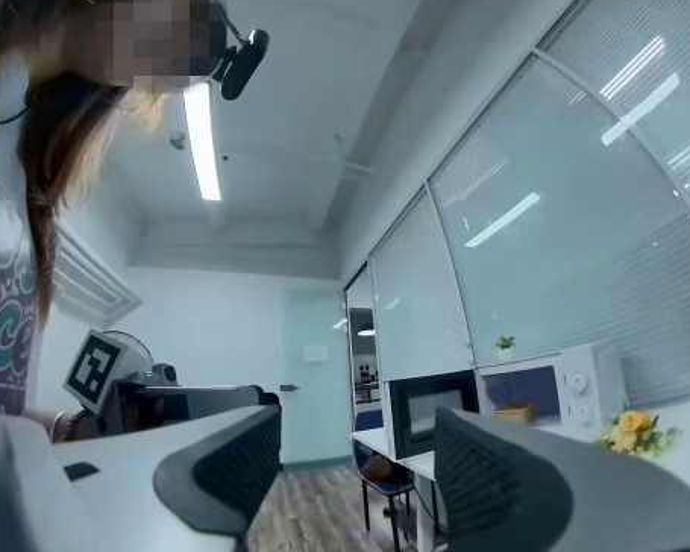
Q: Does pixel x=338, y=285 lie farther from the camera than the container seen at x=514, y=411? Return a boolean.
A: True
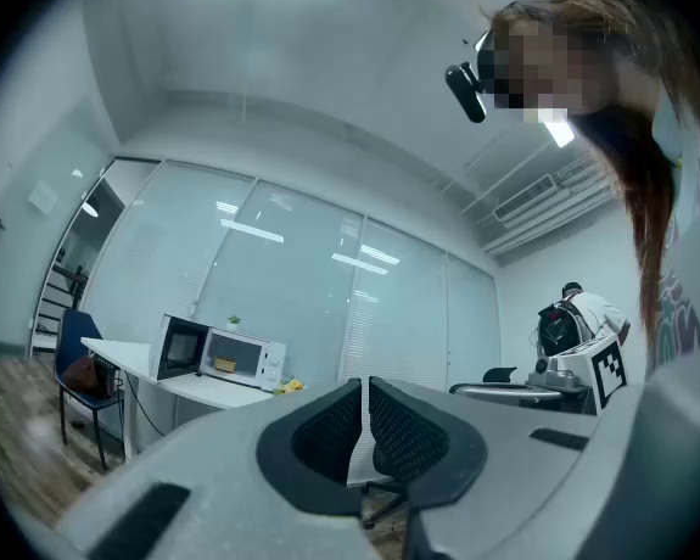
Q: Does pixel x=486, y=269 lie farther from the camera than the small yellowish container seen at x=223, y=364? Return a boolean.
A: True
